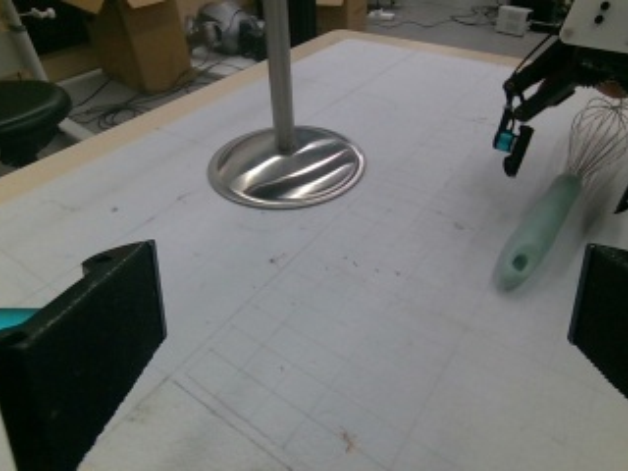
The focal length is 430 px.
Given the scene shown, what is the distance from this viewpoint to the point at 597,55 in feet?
0.888

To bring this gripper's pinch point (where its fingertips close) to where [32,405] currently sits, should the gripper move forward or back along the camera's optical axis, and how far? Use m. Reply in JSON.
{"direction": "back", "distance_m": 0.057}

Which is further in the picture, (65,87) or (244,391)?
(65,87)

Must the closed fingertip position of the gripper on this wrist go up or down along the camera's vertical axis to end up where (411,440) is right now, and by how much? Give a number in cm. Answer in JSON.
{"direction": "down", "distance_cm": 9.4}

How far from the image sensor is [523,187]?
0.370 m

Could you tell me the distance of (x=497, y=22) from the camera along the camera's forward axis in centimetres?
270.7

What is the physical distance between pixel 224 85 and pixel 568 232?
0.449 m

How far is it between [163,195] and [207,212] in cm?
5.2

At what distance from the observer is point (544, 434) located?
0.681ft

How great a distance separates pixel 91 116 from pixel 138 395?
80.41 inches

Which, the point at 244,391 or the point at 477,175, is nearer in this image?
the point at 244,391

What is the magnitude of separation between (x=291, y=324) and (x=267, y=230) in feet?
0.314

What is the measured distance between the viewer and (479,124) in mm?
462

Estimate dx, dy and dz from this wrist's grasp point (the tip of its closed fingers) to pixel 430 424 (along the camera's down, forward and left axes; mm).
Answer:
(89, 101, -47)

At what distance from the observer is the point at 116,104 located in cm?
203.9

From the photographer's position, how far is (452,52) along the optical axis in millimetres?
649

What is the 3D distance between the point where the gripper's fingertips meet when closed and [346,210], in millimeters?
242

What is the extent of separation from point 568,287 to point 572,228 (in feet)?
0.220

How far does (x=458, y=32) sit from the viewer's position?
2.668m

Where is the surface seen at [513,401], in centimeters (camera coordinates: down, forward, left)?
(8.8, 22.2, -10.5)

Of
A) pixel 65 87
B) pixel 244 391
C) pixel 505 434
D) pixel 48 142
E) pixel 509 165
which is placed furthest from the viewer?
pixel 65 87

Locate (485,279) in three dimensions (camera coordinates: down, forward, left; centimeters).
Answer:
(3.0, 28.8, -11.8)

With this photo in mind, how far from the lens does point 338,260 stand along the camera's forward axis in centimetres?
30.9

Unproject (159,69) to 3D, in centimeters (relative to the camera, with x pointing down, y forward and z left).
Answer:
(-81.2, 209.5, 75.3)

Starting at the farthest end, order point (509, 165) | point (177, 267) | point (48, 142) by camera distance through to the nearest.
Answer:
point (48, 142)
point (509, 165)
point (177, 267)

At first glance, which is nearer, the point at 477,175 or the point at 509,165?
the point at 509,165

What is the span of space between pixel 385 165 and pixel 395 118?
10.4 cm
